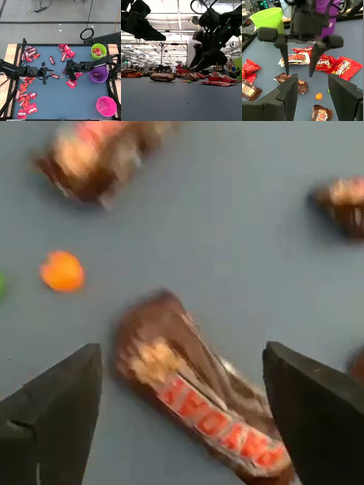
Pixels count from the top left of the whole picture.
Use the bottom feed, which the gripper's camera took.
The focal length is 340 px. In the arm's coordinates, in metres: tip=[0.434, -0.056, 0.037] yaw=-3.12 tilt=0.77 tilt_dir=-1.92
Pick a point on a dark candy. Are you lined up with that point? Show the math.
Dark candy: at (195, 384)
Spot straight below the gripper: (159, 365)
Error right in the image ≈ 0.015 m
Error up in the image ≈ -0.006 m
Image right, in the arm's axes = (cos(yaw), sin(yaw)) = (cos(-3.12), sin(-3.12)) = (-1.000, -0.022)
Image up, in the arm's axes = (-sin(yaw), cos(yaw)) = (0.022, -1.000)
Move = error right × image right + error up × image up = 0.015 × (-1.000, -0.022) + (-0.006) × (0.022, -1.000) = (-0.015, 0.006) m
Target = tip + move = (0.434, -0.056) + (-0.015, 0.006) = (0.419, -0.050) m
Distance to move = √((-0.015)² + 0.006²) = 0.016 m
Lined up (within 0.02 m)? 0.016 < 0.02, so yes
